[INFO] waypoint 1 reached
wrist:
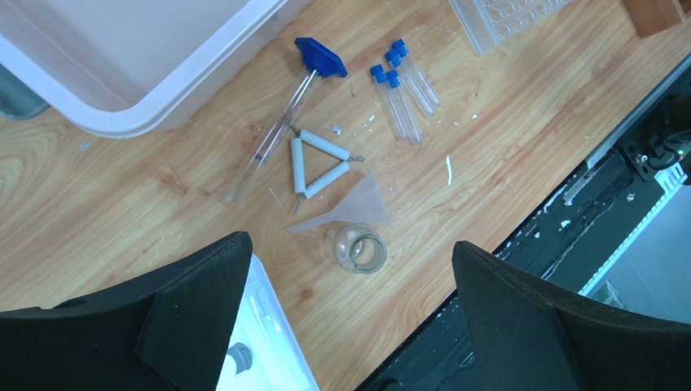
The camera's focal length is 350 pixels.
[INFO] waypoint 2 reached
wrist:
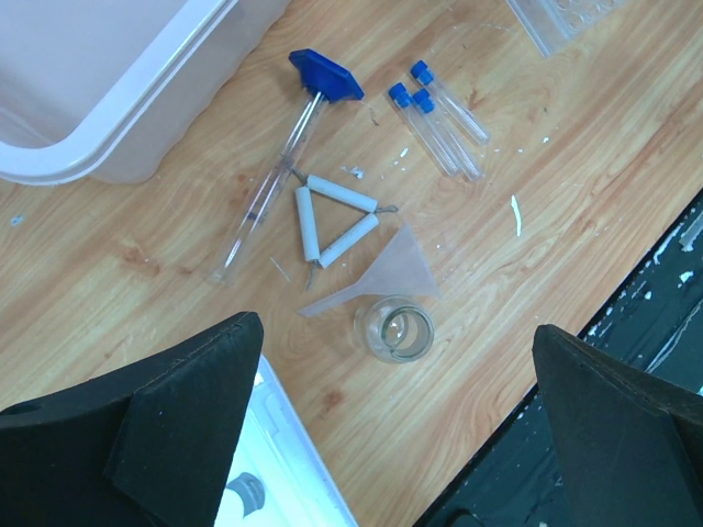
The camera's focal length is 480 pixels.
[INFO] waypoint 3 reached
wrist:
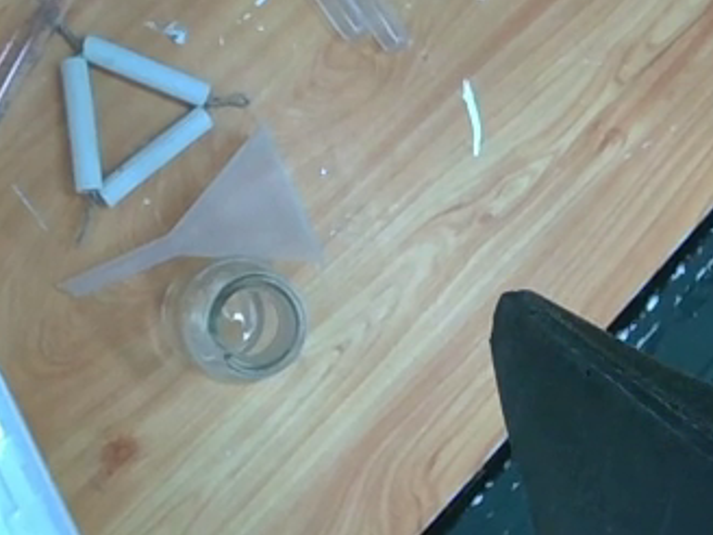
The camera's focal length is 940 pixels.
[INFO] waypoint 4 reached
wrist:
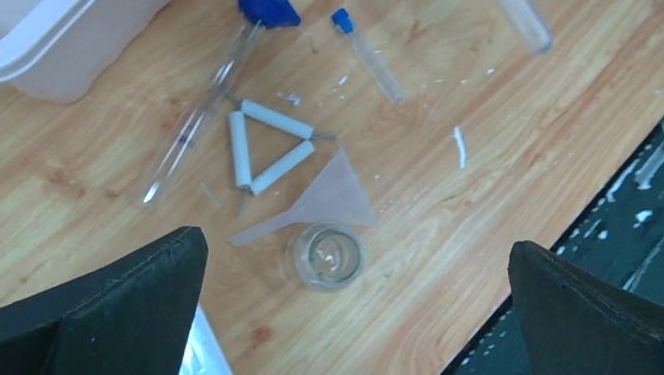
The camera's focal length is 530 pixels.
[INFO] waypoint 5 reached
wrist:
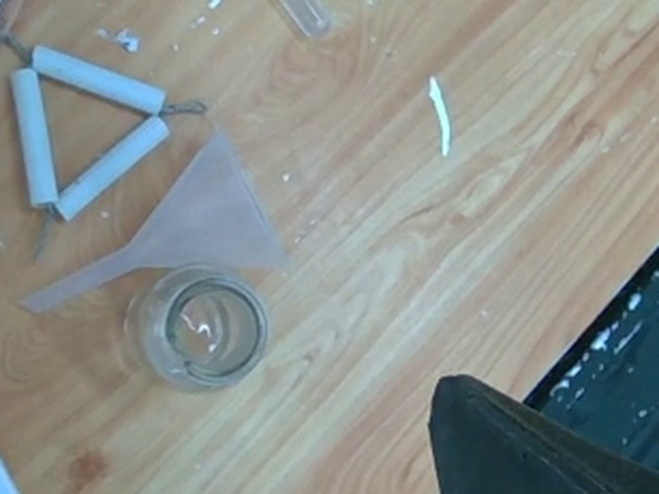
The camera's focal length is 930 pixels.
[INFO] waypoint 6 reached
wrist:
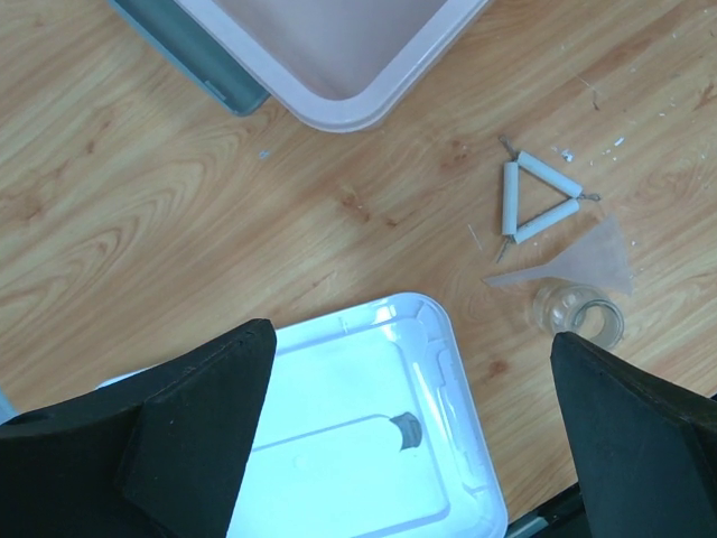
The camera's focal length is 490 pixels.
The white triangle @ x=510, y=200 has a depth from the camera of 351 millimetres.
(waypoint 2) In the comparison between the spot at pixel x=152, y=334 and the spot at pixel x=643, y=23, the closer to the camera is the spot at pixel x=152, y=334.
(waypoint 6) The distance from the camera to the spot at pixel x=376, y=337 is 377 millimetres.
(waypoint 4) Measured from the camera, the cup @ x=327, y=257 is 373 millimetres away.
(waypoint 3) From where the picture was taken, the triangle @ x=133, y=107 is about 374 millimetres away.
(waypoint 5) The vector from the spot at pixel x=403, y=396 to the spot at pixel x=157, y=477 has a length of 108 millimetres.
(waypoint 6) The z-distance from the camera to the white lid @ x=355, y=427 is 385 millimetres.
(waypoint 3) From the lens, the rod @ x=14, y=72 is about 357 millimetres away.
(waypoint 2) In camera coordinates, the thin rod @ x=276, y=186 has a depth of 358 millimetres.
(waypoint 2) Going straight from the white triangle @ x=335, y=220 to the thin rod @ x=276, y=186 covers 50 millimetres.
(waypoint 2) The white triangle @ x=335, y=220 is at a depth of 363 millimetres.
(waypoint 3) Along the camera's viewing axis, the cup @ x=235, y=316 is 312 millimetres out.
